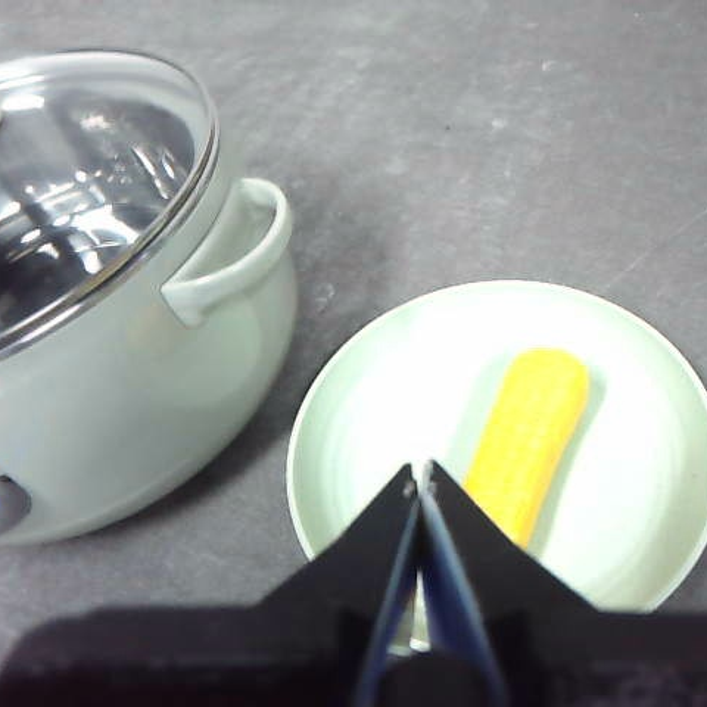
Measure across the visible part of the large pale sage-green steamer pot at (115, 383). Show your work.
Physical size: about 25.2 cm
Opposite edges: (117, 50), (117, 520)
Size in the image = 520 - 50 = 470 px
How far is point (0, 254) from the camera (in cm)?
39.9
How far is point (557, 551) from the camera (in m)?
0.295
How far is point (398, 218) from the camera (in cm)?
46.1
